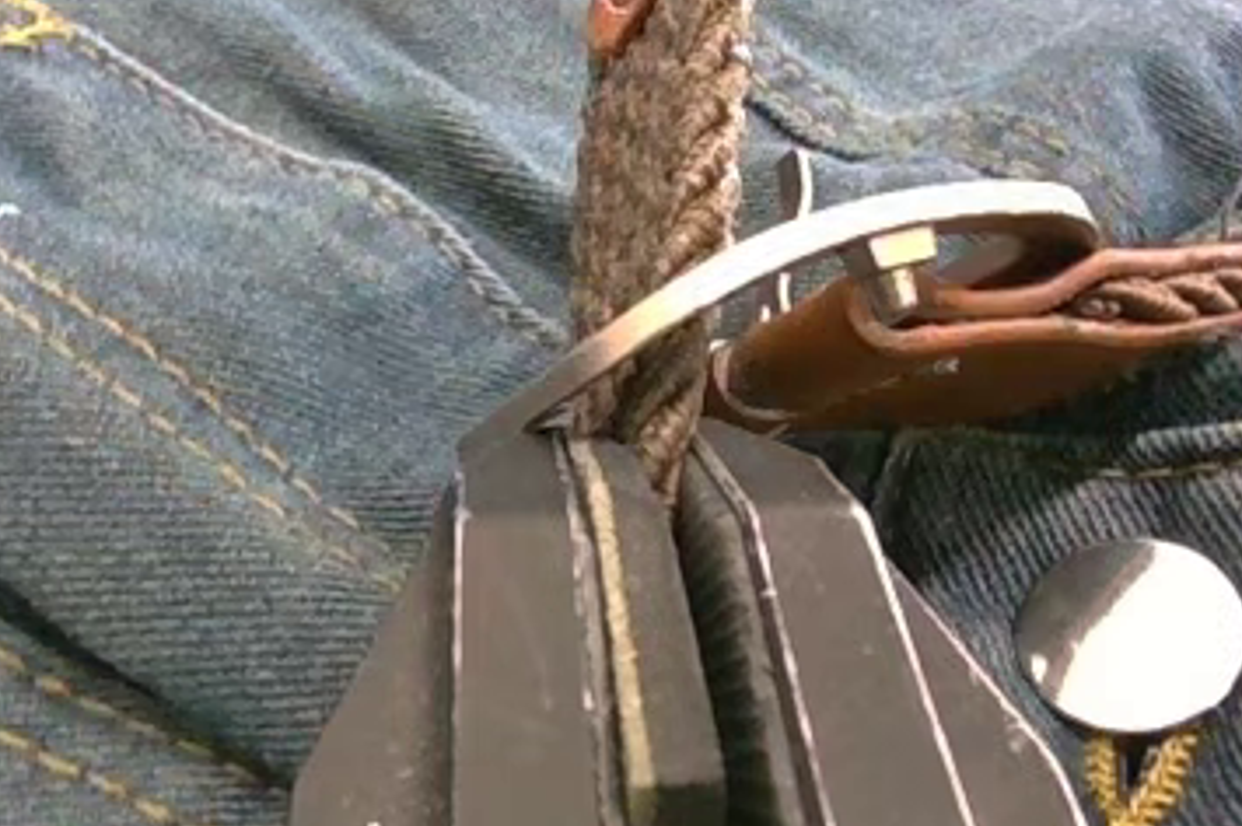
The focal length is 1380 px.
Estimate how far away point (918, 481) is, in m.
0.105
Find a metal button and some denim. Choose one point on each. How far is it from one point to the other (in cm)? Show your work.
Metal button: pixel (1131, 635), depth ≈ 9.1 cm
Denim: pixel (5, 50), depth ≈ 15.7 cm
Gap across the image ≈ 11.5 cm
Depth gap = 15.7 - 9.1 = 6.6 cm
Distance = √(gap across the image² + depth gap²) = √(11.5² + 6.6²) = 13.3 cm
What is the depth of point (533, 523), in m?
0.072
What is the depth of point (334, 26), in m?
0.180
